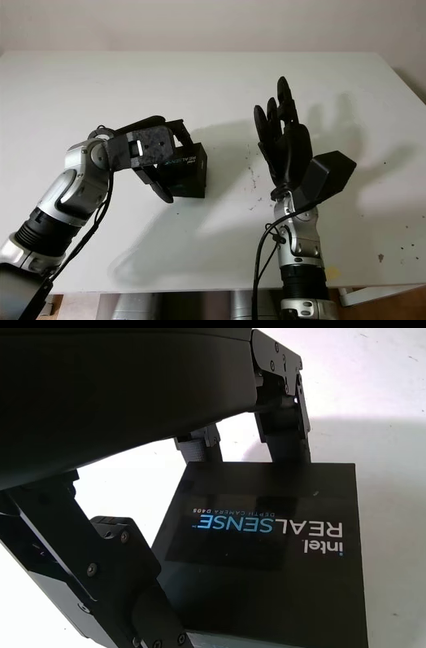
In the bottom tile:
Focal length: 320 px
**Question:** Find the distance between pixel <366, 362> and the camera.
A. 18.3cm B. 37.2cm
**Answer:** B

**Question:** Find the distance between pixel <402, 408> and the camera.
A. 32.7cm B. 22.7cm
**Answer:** A

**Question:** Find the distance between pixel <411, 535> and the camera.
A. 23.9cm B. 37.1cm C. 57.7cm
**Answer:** A

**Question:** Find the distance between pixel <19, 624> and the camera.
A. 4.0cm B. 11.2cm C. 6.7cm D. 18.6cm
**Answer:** D

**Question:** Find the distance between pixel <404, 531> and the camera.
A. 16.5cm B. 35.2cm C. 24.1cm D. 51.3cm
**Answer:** C

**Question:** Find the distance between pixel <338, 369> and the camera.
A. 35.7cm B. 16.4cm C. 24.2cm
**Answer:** A

